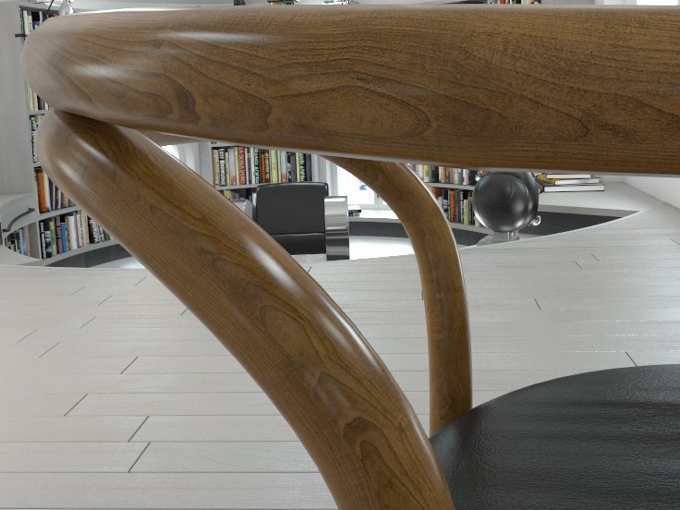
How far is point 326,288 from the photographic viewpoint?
285 cm

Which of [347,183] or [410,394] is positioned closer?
[410,394]

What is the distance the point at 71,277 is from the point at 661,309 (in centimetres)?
212

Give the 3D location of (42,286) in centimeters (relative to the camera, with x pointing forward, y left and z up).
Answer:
(305, 109, -12)

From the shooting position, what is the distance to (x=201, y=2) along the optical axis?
7.37 meters

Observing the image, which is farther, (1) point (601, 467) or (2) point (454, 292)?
(2) point (454, 292)

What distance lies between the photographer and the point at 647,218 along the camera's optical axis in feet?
12.9

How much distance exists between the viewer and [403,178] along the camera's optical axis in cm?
57

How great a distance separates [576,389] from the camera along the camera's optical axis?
56cm

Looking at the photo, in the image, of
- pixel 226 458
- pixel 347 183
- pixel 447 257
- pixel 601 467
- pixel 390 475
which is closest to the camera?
pixel 390 475

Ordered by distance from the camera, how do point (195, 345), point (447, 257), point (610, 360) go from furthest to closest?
1. point (195, 345)
2. point (610, 360)
3. point (447, 257)

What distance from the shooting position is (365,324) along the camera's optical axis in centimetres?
242

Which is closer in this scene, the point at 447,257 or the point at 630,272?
the point at 447,257

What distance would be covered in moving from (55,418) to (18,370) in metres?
0.38

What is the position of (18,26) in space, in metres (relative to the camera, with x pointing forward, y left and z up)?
(5.72, 2.27, 1.61)

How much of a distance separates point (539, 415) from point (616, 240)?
313 centimetres

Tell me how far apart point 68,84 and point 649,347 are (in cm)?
210

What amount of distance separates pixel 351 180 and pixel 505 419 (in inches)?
1180

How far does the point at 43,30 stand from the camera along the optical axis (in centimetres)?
24

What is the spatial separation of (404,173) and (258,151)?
7.01 m

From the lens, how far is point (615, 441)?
476 millimetres

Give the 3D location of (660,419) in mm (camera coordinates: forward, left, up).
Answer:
(502, -194, -100)

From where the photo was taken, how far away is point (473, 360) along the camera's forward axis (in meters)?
2.08
